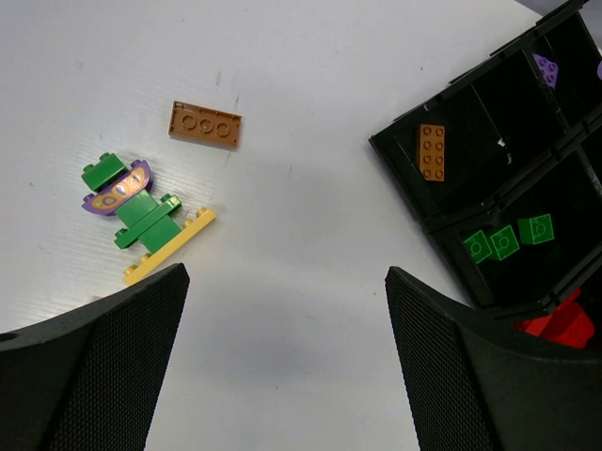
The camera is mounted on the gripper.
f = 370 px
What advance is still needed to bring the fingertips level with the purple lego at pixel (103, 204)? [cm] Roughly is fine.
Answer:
About 13 centimetres.
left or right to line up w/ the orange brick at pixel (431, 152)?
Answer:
Right.
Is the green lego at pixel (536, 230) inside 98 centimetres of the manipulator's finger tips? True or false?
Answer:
True.
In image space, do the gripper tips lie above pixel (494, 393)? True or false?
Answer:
True.
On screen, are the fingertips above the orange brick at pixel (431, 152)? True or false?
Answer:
False.
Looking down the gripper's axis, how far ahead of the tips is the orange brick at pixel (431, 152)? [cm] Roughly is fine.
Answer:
About 25 centimetres.
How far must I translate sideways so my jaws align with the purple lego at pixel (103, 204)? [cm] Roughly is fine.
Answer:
Left by 16 centimetres.
